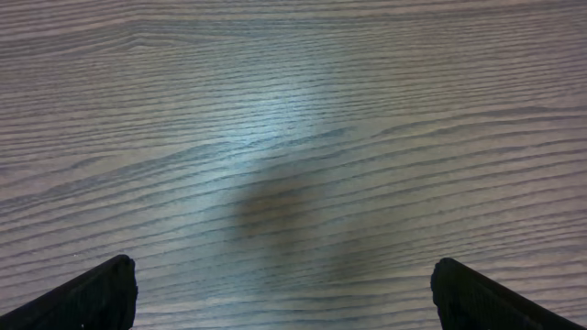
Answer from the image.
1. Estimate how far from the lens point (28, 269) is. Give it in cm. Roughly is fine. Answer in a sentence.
The depth of point (28, 269) is 22 centimetres.
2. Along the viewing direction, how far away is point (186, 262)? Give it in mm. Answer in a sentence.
The distance between the lens and point (186, 262) is 229 millimetres.
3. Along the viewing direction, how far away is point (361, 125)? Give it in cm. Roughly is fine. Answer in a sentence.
From where the picture was taken, point (361, 125) is about 24 centimetres away.
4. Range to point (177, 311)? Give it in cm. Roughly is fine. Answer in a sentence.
Point (177, 311) has a depth from the camera of 23 centimetres.
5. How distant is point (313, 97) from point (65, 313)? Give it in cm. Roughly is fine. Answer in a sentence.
Point (313, 97) lies at a distance from point (65, 313) of about 20 centimetres.
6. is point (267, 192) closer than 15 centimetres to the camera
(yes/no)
no
